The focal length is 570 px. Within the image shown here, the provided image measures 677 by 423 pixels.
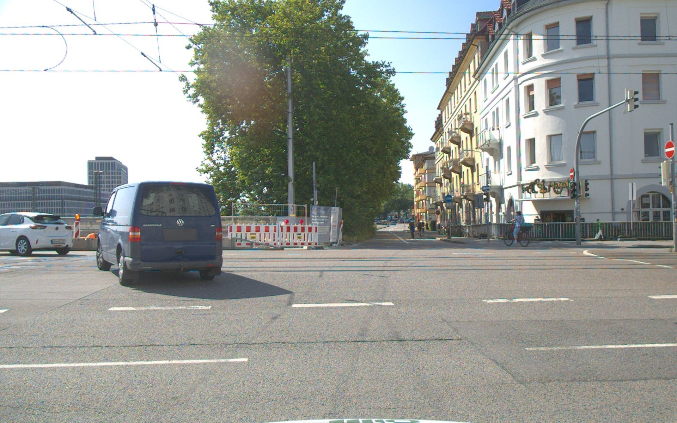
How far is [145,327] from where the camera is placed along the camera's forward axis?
7303 millimetres

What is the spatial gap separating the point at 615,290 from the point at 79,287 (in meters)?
9.81

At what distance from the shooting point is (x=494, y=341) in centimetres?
665

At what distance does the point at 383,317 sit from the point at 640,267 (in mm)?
8566

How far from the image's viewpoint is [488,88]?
49640mm

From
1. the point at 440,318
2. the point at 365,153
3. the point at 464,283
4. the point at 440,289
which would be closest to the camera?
the point at 440,318

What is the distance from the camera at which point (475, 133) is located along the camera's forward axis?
5716 centimetres

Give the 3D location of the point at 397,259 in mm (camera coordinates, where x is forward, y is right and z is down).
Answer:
(16658, 1561, 1428)

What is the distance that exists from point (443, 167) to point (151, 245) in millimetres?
70762

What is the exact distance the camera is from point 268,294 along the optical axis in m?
9.98

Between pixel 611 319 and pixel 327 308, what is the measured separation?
3991 millimetres

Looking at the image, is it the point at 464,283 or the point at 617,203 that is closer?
the point at 464,283

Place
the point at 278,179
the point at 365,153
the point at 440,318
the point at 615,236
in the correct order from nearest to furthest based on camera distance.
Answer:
the point at 440,318 → the point at 615,236 → the point at 278,179 → the point at 365,153

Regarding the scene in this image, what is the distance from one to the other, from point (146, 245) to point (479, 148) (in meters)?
48.3

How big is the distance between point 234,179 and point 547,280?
29.2 metres

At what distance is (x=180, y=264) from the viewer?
34.0ft

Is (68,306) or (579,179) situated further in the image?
(579,179)

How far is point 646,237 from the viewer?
104 feet

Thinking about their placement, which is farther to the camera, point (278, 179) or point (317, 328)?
point (278, 179)

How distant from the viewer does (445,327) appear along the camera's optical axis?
7.30 meters

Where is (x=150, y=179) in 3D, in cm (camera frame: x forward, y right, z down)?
(1061, -360, -50)

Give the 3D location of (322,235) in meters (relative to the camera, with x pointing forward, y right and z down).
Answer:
(27.57, -1.06, 1.28)

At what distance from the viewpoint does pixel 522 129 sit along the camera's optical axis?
38.9 meters
